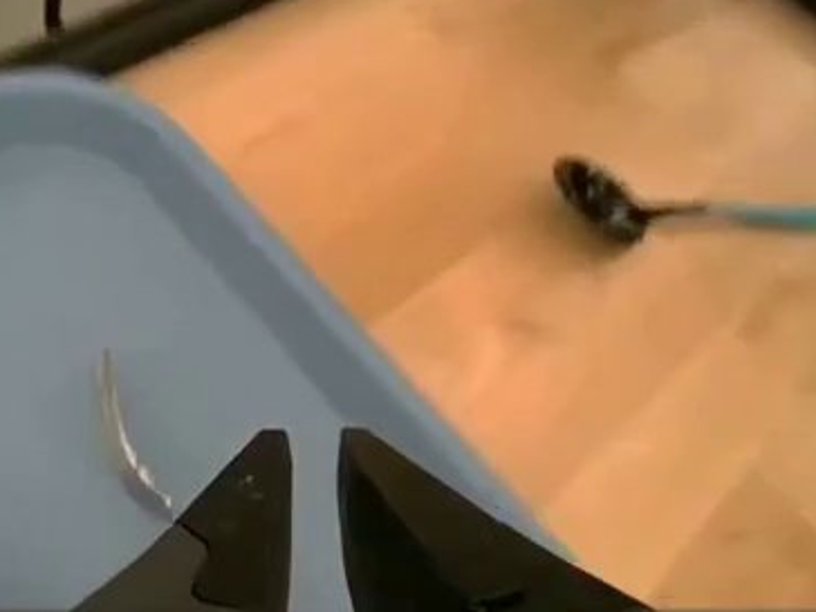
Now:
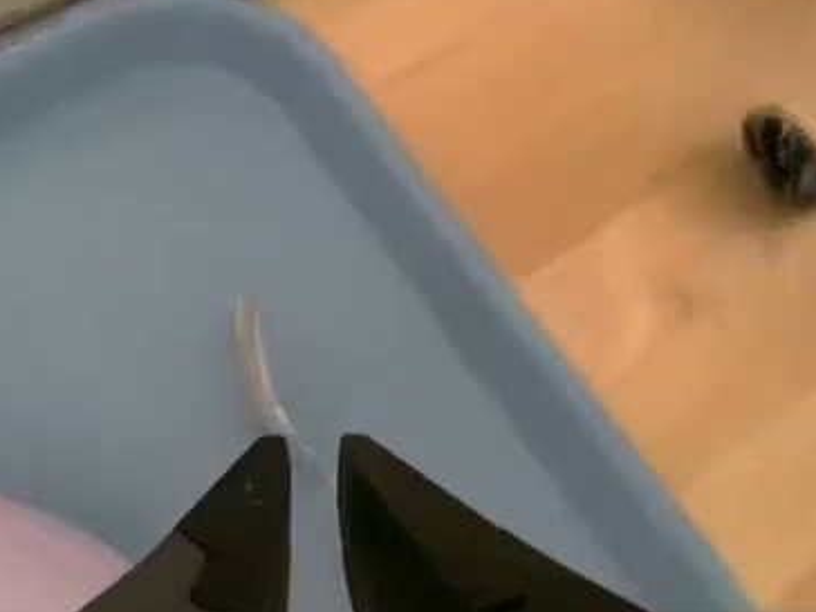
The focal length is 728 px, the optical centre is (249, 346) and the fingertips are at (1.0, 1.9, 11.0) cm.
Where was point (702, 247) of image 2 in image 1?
[536, 282]
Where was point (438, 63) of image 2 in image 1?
[279, 136]
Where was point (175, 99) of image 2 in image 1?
[37, 176]
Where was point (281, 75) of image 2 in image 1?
[133, 150]
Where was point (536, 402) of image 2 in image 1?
[393, 433]
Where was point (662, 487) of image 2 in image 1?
[525, 504]
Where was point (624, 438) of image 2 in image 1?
[480, 460]
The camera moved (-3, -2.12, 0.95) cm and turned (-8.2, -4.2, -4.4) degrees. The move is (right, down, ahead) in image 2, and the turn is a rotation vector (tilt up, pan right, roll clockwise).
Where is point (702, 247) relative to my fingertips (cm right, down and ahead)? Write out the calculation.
Same point in image 1: (536, 282)
Lens distortion: small
Without the rotation = (536, 282) rotated by (8.2, 4.2, 4.4) degrees = (615, 197)
Disparity in x = 615 - 702 = -87 px
Pixels from centre = 615 - 249 = 366 px
Depth = (focal length * move right - pixels from centre * move ahead) / disparity = (728 * (-3) - 366 * 0.95) / (-87) = (-2184 - 347.7) / (-87) = -2531.7 / (-87) = 29.1 cm
Right of the camera ~ 18.3 cm
Down from the camera ~ -4.0 cm
From the fingertips = (right, down, depth) - fingertips = (18.3, -4.0, 29.1) - (1.0, 1.9, 11.0) = (17.3, -5.9, 18.1) cm
Between the fingers? no
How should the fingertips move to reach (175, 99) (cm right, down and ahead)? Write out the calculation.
Same point in image 1: (37, 176)
Lens distortion: small
Without the rotation = (37, 176) rotated by (8.2, 4.2, 4.4) degrees = (103, 51)
Disparity in x = 103 - 175 = -72 px
Pixels from centre = 103 - 249 = -146 px
Depth = (focal length * move right - pixels from centre * move ahead) / disparity = (728 * (-3) - (-146) * 0.95) / (-72) = (-2184 - (-138.7)) / (-72) = -2045.3 / (-72) = 28.4 cm
Right of the camera = (x - centre x) * depth / focal length = (175 - 249) * 28.4 / 728 = -2.9 cm
Down from the camera = (y - centre y) * depth / focal length = (99 - 346) * 28.4 / 728 = -9.6 cm
From the fingertips = (right, down, depth) - fingertips = (-2.9, -9.6, 28.4) - (1.0, 1.9, 11.0) = (-3.9, -11.5, 17.4) cm
Between the fingers? no
